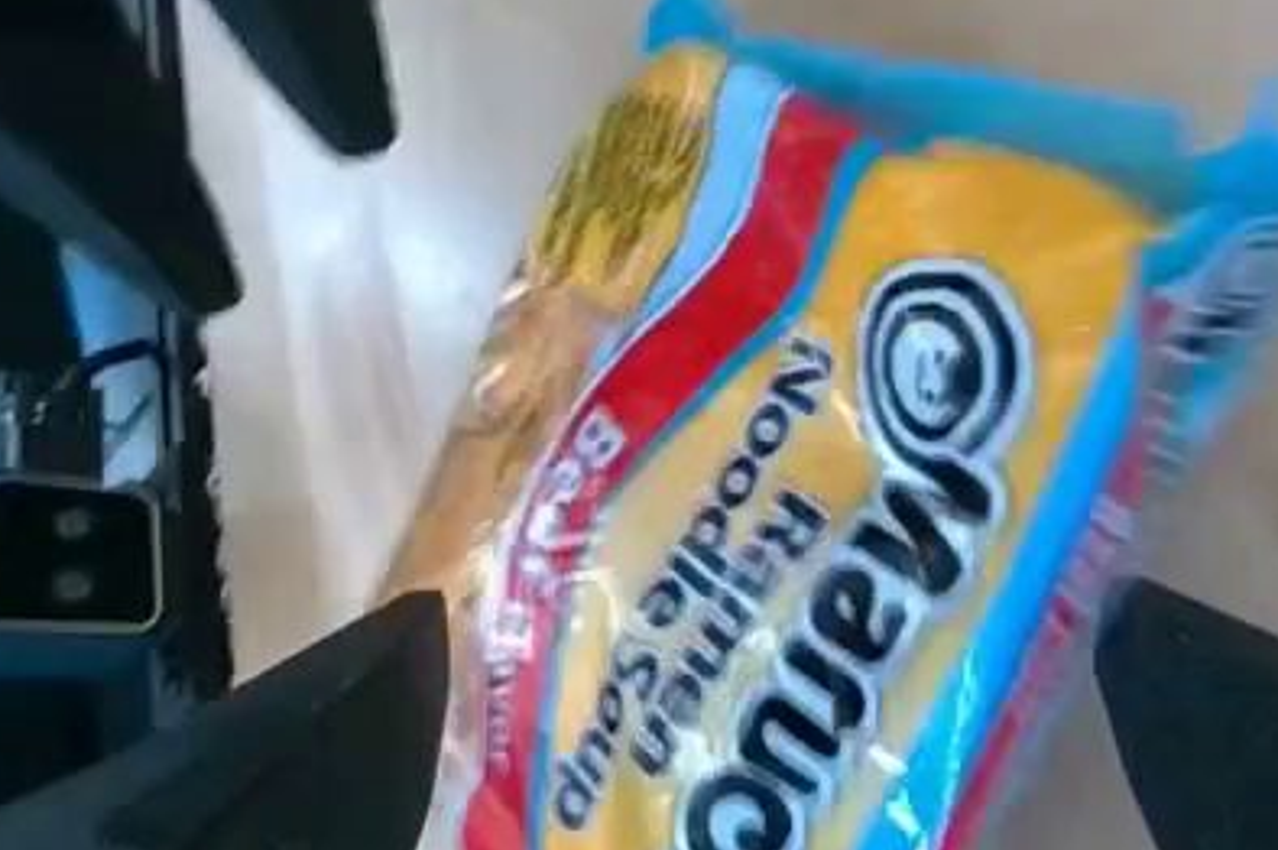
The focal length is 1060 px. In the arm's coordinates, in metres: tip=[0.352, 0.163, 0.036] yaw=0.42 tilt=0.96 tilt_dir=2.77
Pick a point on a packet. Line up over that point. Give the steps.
Packet: pixel (893, 303)
Going straight down, the gripper lands at: (825, 638)
Error right in the image ≈ 0.011 m
Error up in the image ≈ 0.035 m
Image right, in the arm's axes = (cos(yaw), sin(yaw)) = (cos(0.42), sin(0.42)) = (0.913, 0.408)
Image up, in the arm's axes = (-sin(yaw), cos(yaw)) = (-0.408, 0.913)
Move = error right × image right + error up × image up = 0.011 × (0.913, 0.408) + 0.035 × (-0.408, 0.913) = (-0.004, 0.036) m
Goal = tip + move = (0.352, 0.163) + (-0.004, 0.036) = (0.348, 0.199) m
Length of the move = √((-0.004)² + 0.036²) = 0.036 m
Lined up to begin with (within 0.02 m)? 0.036 ≥ 0.02, so no
